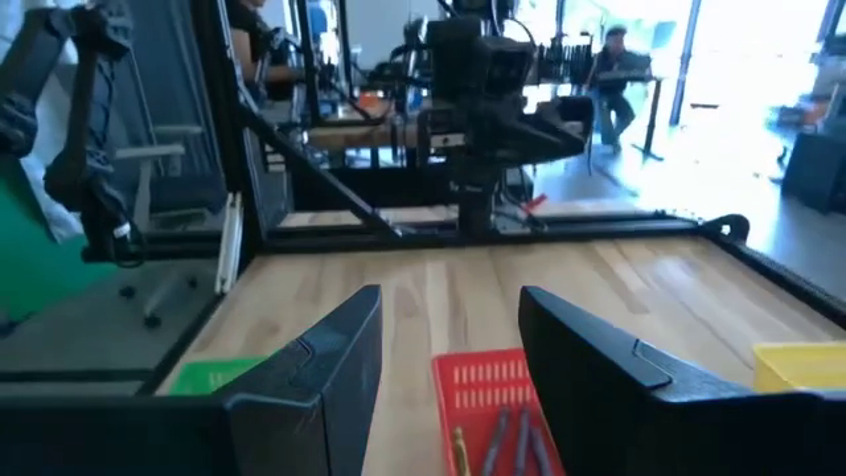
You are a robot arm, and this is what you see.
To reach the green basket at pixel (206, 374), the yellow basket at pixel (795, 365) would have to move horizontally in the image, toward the left.
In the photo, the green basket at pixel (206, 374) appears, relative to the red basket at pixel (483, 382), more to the left.
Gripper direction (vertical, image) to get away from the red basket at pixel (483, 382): up.
